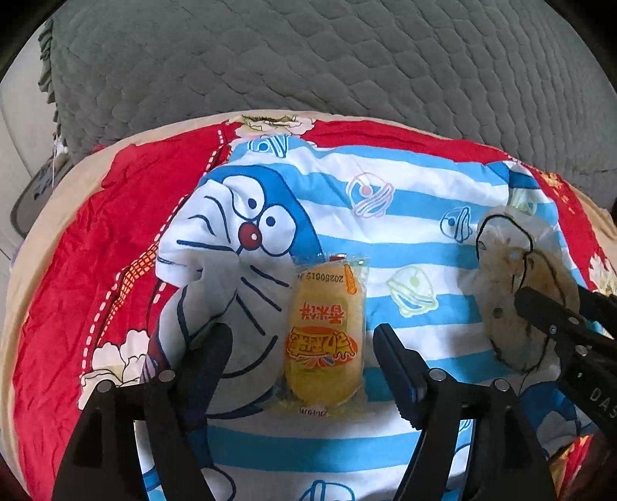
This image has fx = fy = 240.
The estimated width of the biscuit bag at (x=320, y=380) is 4 cm.
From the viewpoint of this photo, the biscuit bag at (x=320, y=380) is 10 cm away.
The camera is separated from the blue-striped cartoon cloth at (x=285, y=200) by 16 cm.
